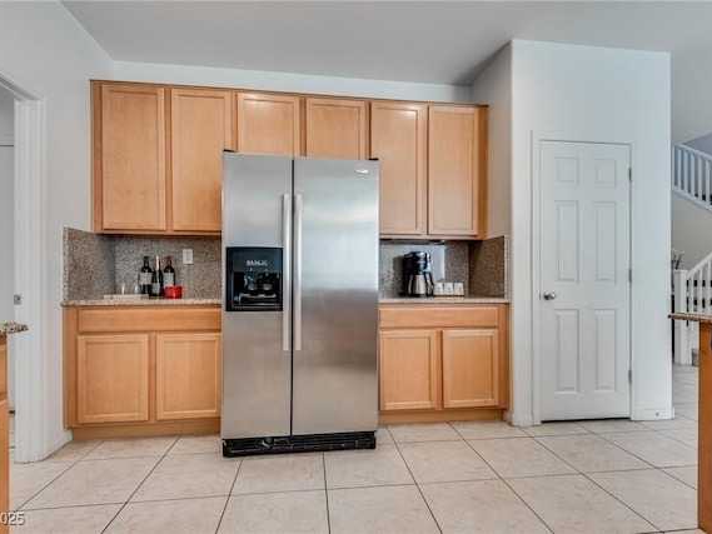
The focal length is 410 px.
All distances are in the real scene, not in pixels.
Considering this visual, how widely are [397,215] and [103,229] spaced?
6.90ft

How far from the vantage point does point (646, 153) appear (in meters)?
2.99

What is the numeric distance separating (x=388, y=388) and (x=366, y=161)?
1521 mm

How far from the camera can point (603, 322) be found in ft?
9.62

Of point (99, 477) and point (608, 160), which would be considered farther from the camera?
point (608, 160)

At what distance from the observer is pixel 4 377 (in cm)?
124

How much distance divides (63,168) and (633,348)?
4.01 m

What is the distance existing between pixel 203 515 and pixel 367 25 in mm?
2895

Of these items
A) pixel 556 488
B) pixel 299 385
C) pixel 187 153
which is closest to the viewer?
pixel 556 488

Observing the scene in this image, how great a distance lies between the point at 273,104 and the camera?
2.99 m

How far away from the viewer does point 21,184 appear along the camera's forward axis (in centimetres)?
223

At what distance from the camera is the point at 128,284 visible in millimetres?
3158

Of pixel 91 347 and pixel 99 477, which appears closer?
pixel 99 477

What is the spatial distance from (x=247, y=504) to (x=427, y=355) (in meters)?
1.48

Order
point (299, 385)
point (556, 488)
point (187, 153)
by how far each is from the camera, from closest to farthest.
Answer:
point (556, 488), point (299, 385), point (187, 153)

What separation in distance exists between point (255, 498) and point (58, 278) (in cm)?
177

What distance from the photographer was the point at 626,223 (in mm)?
2958

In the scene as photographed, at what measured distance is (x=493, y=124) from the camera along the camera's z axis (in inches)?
123

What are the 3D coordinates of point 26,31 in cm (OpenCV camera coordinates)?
(-174, -125, 214)

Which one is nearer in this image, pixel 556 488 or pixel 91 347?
pixel 556 488

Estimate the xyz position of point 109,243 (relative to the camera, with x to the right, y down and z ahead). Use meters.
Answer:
(-1.87, -0.18, 3.07)

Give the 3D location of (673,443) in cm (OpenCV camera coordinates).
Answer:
(199, 110, 254)

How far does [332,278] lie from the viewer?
8.01 ft
